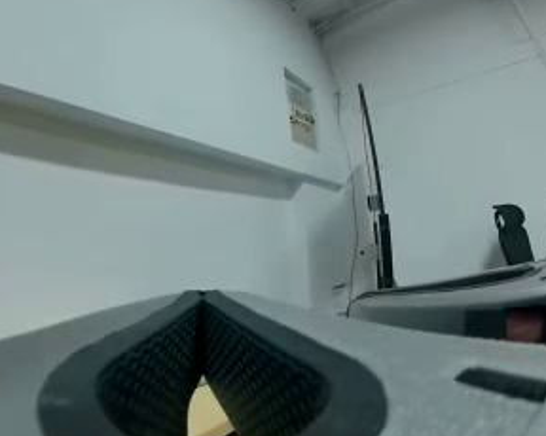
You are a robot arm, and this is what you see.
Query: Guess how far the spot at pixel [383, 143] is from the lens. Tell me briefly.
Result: The spot at pixel [383, 143] has a depth from the camera of 231.4 cm.
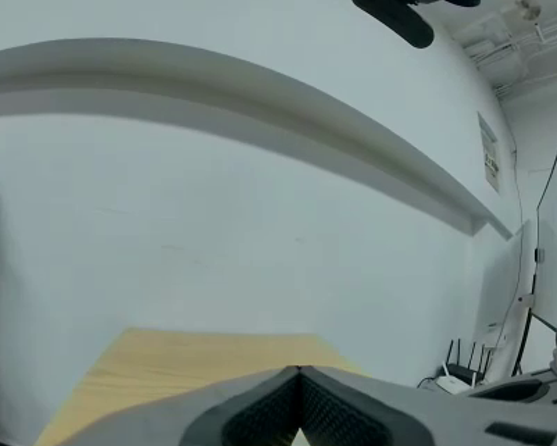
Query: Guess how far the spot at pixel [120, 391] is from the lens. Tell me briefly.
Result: The spot at pixel [120, 391] has a depth from the camera of 23.3 cm.
